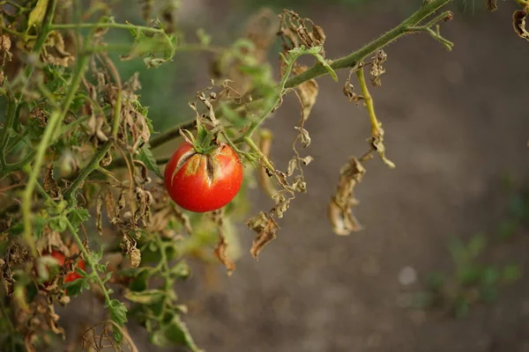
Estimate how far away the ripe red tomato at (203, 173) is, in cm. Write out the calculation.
Edges: (163, 177), (243, 177)
Real span ≈ 5.6 cm
Span in pixels = 243 − 163 = 80 px
Focal length ≈ 1420 px
Distance from the camera = focal length × real span ÷ span in pixels = 1420 × 5.6 ÷ 80 = 99.4 cm
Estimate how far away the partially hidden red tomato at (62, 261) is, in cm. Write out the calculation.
Edges: (52, 250), (82, 277)
Real span ≈ 3.1 cm
Span in pixels = √((82 − 52)² + (277 − 250)²) = 40 px
Distance from the camera = focal length × real span ÷ span in pixels = 1420 × 3.1 ÷ 40 = 110.0 cm
